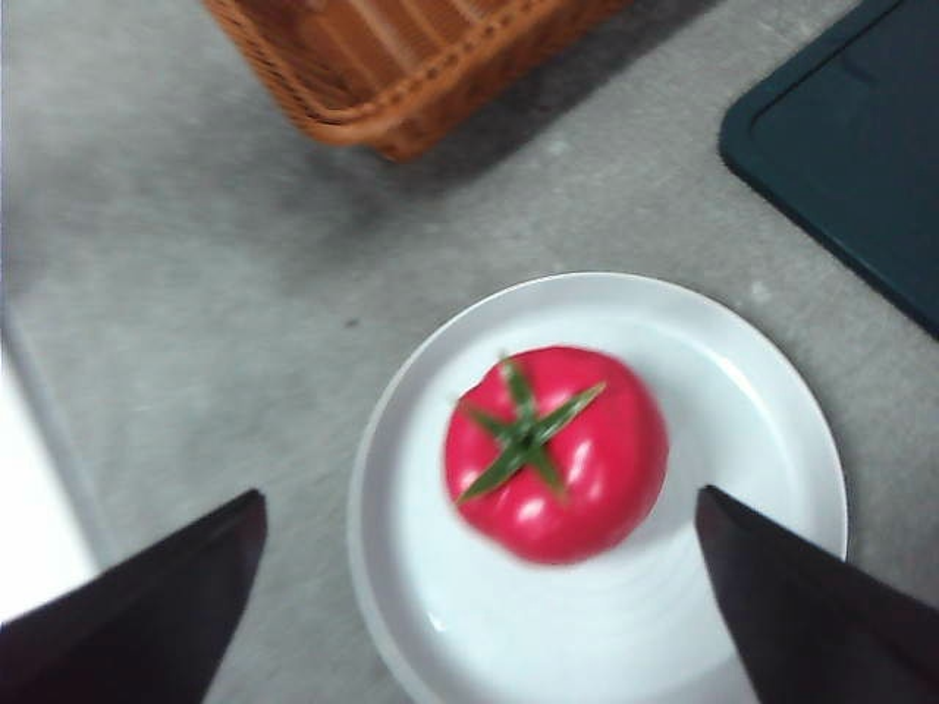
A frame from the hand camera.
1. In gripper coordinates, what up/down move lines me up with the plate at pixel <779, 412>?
down by 4.3 cm
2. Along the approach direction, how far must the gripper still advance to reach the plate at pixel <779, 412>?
about 12.6 cm
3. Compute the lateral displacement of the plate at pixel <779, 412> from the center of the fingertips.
right by 11.5 cm
